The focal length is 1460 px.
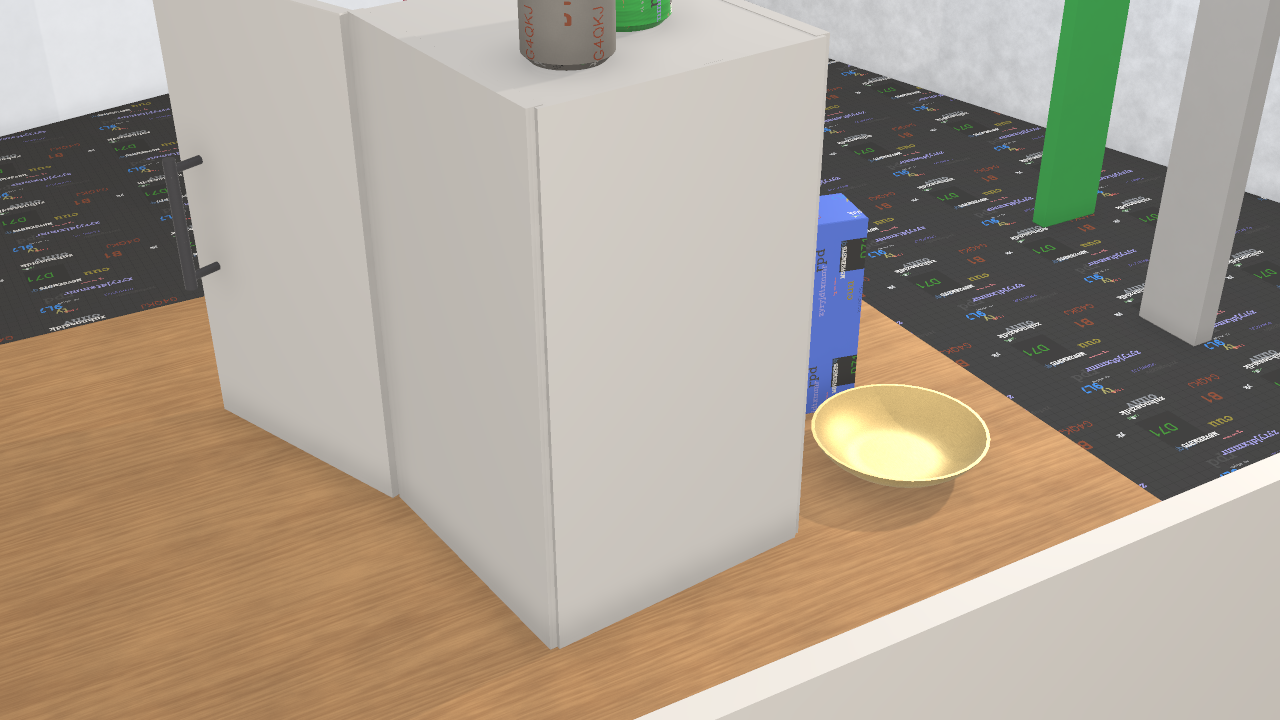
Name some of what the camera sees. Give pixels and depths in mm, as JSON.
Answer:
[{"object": "bowl", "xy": [900, 434], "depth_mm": 1352}]

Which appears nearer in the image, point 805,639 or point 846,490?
point 805,639

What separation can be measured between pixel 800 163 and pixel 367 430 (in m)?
0.455

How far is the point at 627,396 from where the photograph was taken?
1.036 m

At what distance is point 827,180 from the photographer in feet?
12.738

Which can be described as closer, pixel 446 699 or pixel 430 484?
pixel 446 699

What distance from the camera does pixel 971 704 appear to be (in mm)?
825

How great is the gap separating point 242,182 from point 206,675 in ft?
1.335

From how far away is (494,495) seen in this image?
3.623ft

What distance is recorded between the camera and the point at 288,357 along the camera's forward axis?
1.285 m

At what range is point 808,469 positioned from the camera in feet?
4.299

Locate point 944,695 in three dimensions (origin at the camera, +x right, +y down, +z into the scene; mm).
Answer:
(169, 186, 807)

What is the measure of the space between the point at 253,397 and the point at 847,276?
560 millimetres

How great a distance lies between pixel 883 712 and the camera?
0.784 m

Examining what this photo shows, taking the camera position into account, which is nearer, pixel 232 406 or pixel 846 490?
pixel 846 490

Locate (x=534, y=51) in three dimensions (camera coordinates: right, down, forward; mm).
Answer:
(-68, -199, 941)

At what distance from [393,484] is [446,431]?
0.146m

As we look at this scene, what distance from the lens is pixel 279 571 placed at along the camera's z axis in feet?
3.899
